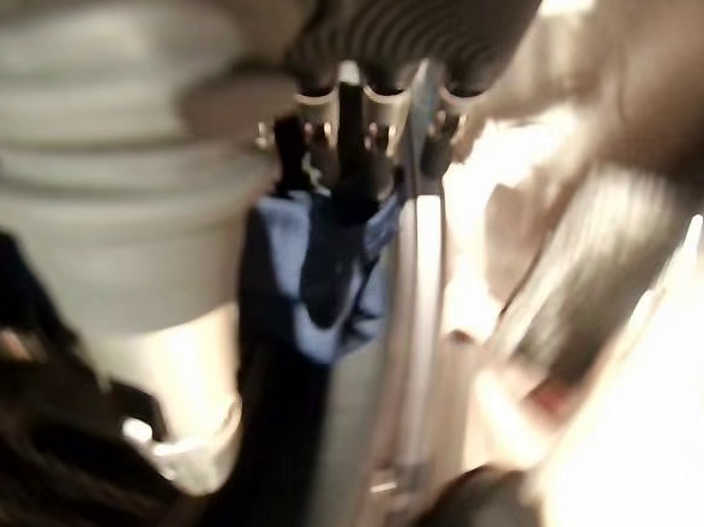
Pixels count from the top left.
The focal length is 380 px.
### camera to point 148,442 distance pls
8.0 centimetres from the camera.

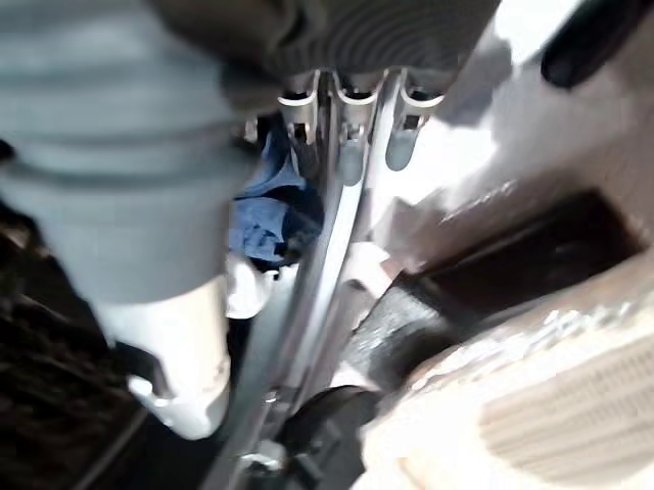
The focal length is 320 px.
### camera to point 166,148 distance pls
6.1 centimetres from the camera.

